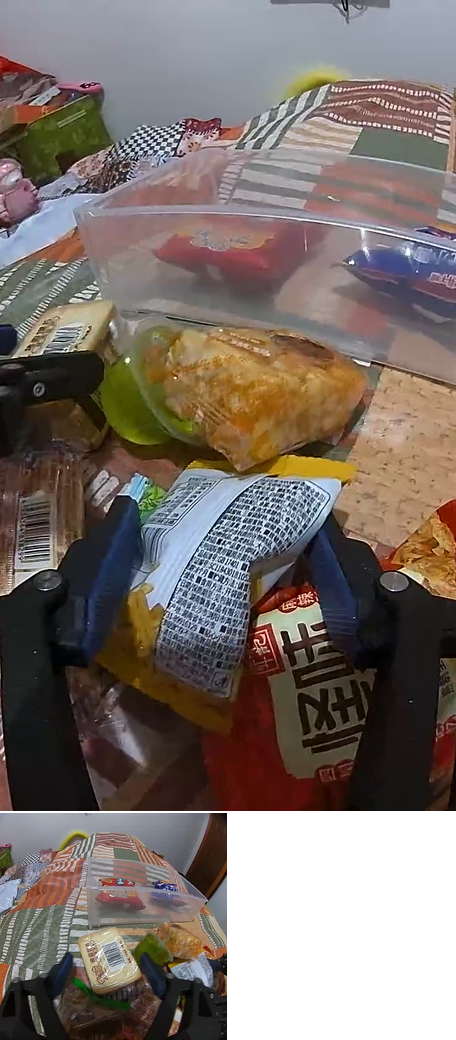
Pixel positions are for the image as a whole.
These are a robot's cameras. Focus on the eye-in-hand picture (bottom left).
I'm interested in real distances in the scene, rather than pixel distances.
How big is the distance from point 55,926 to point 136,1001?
0.169 meters

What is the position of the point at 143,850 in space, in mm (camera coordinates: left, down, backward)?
(-158, -385, -428)

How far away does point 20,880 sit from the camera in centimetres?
47.7

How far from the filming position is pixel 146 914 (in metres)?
0.179

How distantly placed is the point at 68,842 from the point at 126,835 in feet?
3.206

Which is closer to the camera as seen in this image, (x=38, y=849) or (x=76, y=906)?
(x=76, y=906)

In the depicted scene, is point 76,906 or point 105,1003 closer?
point 105,1003

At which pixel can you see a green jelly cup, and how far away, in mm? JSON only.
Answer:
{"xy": [152, 951], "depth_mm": 121}

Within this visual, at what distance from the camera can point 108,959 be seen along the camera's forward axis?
11.1 centimetres

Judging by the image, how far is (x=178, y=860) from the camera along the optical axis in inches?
59.98

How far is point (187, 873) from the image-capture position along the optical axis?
1679 mm

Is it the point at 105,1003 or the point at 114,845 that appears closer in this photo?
the point at 105,1003

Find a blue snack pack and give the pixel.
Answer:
(166, 888)

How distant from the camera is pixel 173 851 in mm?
1353

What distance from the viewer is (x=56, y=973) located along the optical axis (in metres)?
0.072

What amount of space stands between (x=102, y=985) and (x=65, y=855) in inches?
20.27

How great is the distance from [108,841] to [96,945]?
50.8 cm

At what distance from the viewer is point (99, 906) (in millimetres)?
142

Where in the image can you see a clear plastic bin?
(141, 916)

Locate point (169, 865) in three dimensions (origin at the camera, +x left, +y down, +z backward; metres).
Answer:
(-0.293, -0.308, -0.428)

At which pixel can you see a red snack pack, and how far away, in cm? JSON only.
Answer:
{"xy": [120, 897], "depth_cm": 13.6}

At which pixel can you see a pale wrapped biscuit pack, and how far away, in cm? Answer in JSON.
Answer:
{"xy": [108, 959], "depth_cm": 11.1}

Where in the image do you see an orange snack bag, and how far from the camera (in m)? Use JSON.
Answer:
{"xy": [181, 940], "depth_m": 0.121}
